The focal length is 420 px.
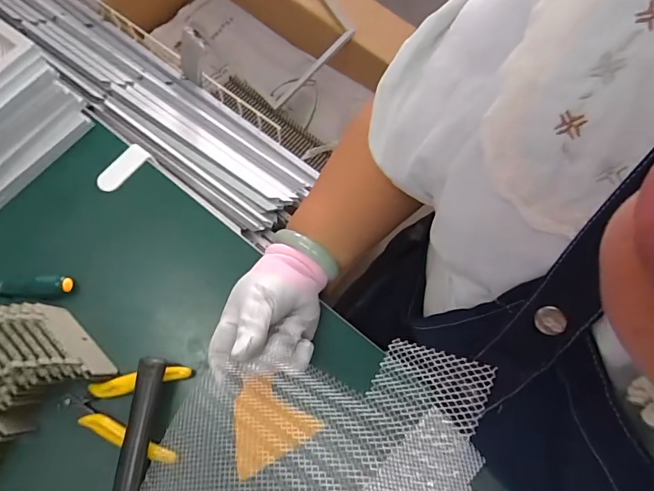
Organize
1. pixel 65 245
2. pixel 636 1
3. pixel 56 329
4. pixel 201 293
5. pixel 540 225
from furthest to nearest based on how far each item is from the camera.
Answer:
1. pixel 201 293
2. pixel 65 245
3. pixel 56 329
4. pixel 540 225
5. pixel 636 1

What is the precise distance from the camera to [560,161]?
18.0cm

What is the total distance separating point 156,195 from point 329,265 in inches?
11.77

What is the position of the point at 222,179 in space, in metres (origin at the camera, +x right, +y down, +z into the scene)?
(-0.152, -0.096, 0.607)

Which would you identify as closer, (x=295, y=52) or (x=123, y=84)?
(x=123, y=84)

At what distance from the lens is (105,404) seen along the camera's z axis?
37.8 centimetres

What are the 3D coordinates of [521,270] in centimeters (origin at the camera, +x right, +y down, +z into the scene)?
(10.0, 1.3, 21.6)

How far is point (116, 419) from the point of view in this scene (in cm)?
37.5

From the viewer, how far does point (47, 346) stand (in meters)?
0.351

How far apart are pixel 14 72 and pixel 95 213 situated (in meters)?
0.187

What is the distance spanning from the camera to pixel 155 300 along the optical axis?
1.841 ft

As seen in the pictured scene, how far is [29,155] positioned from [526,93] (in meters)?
0.490

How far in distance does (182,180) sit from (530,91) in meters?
0.522

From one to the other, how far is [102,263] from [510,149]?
51.9cm

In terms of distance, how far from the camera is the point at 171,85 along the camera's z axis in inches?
27.41

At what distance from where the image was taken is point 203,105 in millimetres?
680

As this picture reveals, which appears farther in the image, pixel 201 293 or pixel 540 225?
pixel 201 293

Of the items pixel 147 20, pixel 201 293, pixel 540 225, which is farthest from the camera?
pixel 147 20

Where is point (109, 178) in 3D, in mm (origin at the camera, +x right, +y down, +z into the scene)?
(-233, -72, 448)

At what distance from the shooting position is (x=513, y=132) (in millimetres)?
188

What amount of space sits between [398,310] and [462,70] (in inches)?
12.94

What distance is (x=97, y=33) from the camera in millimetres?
720

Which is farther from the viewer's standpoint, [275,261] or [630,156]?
[275,261]
